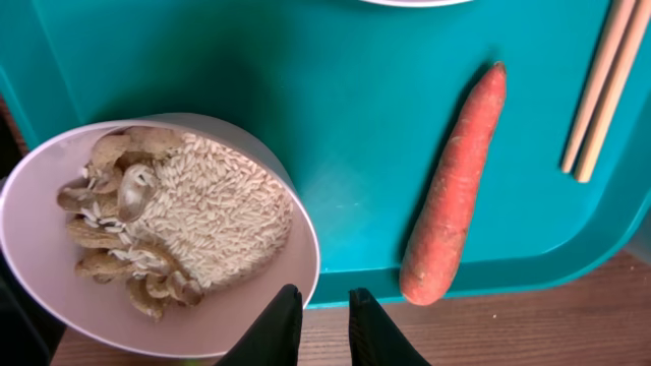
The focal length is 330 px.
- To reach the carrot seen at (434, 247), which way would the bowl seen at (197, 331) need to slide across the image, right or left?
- right
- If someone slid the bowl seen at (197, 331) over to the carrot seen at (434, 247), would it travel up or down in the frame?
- up
